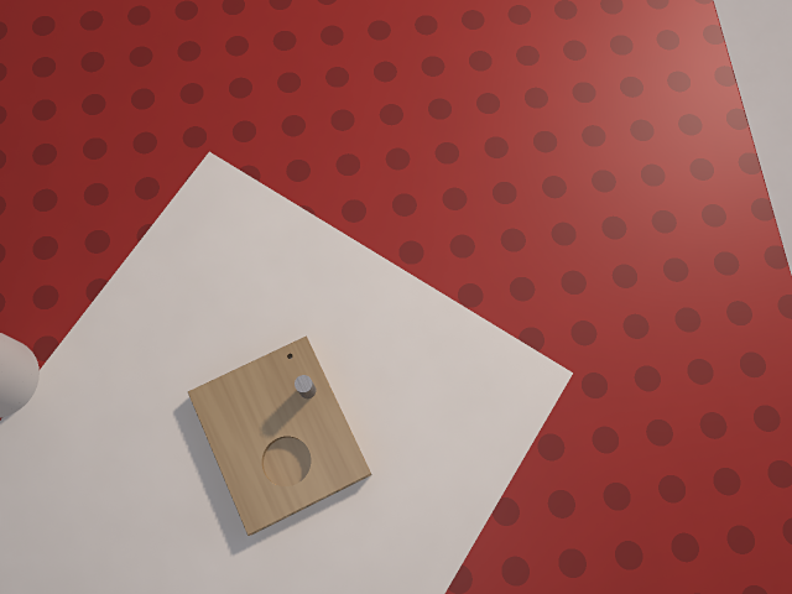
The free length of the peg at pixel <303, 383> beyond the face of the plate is 29 millimetres.
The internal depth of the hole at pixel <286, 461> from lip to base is 9 millimetres.
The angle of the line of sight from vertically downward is 16°.
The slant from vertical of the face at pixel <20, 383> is 0°.
